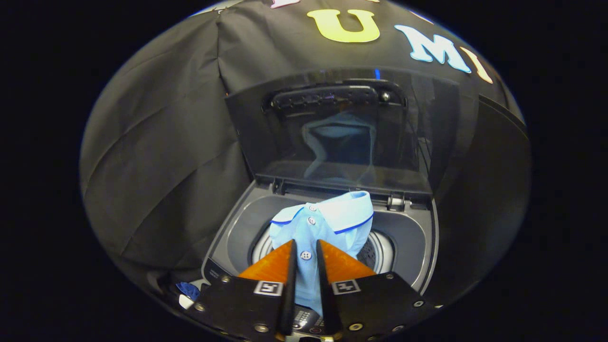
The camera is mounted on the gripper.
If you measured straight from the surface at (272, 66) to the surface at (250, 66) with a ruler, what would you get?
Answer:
10 centimetres or so.
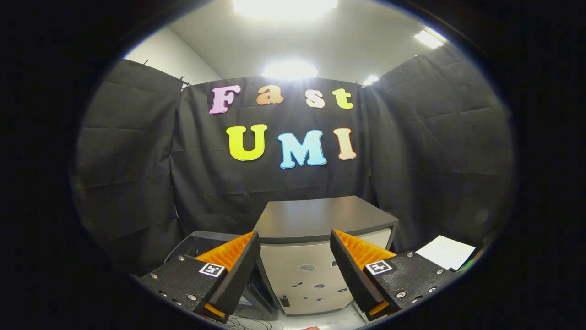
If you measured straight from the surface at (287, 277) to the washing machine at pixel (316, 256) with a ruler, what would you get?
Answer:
12 centimetres or so.
